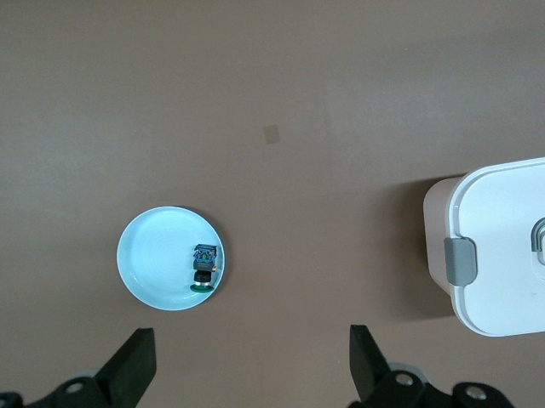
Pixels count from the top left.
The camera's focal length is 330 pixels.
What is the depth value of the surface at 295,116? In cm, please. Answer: 55.4
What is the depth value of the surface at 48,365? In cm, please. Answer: 60.7
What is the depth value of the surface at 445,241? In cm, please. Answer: 43.4
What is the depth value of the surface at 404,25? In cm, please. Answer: 53.6
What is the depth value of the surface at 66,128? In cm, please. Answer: 55.7
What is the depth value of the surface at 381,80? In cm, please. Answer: 54.7
